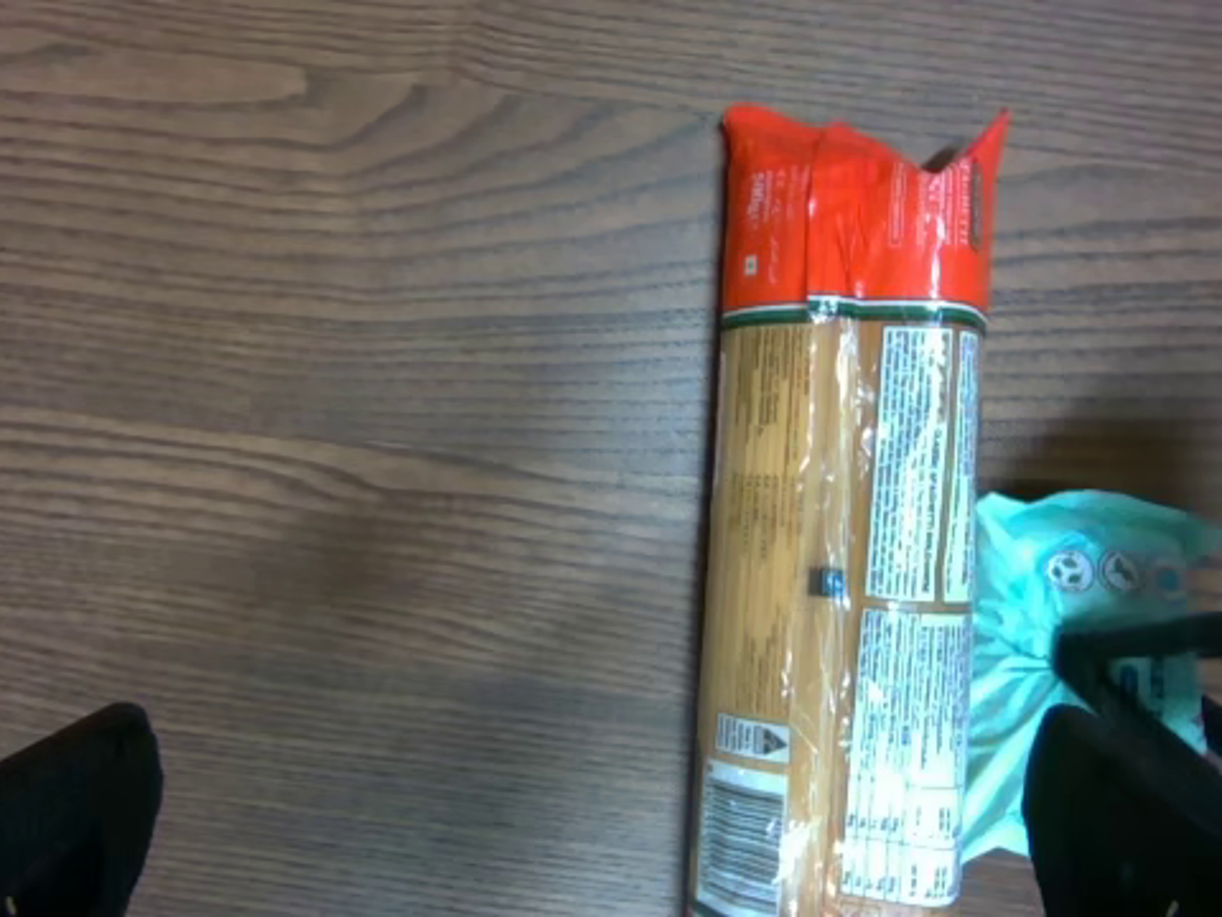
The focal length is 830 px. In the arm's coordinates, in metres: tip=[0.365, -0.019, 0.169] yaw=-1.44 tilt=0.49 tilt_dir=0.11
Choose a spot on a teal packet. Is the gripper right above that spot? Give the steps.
Teal packet: at (1088, 556)
Spot straight below the gripper: (571, 579)
Offset right in the image ≈ 0.155 m
Offset up in the image ≈ 0.010 m
Image right, in the arm's axes = (cos(yaw), sin(yaw)) = (cos(-1.44), sin(-1.44)) = (0.130, -0.991)
Image up, in the arm's axes = (-sin(yaw), cos(yaw)) = (0.991, 0.130)
Move = offset right · image right + offset up · image up = 0.155 · (0.130, -0.991) + 0.010 · (0.991, 0.130) = (0.030, -0.152) m
Goal = tip + move = (0.365, -0.019) + (0.030, -0.152) = (0.395, -0.171) m
Length of the move = √(0.030² + (-0.152)²) = 0.155 m
Lined up (within 0.02 m)? 0.155 ≥ 0.02, so no
